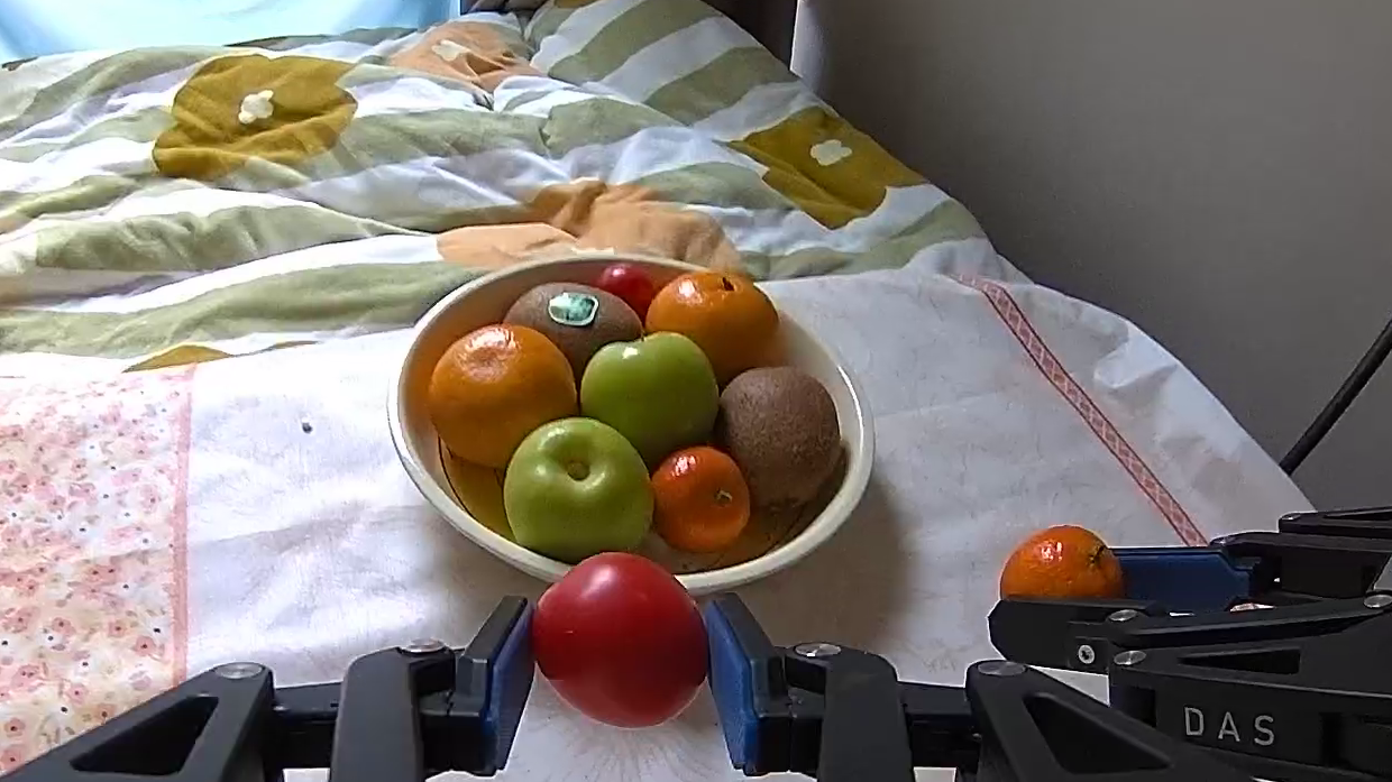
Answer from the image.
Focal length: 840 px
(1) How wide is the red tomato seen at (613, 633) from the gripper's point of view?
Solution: 28 millimeters
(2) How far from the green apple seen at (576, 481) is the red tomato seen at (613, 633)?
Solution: 144 millimeters
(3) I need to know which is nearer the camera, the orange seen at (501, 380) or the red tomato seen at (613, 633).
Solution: The red tomato
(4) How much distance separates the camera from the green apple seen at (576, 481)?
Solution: 281 millimeters
